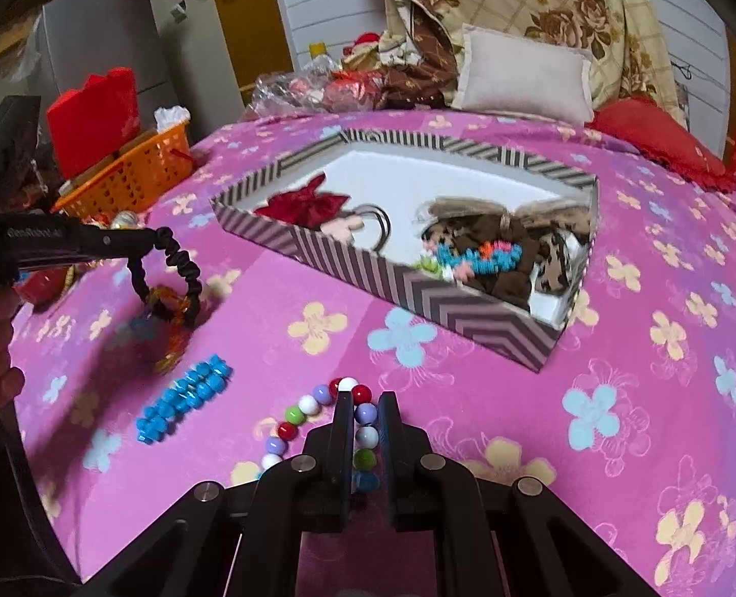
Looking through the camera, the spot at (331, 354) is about 17.6 cm away.
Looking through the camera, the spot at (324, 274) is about 22.8 cm away.
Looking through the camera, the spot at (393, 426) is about 9.5 cm away.
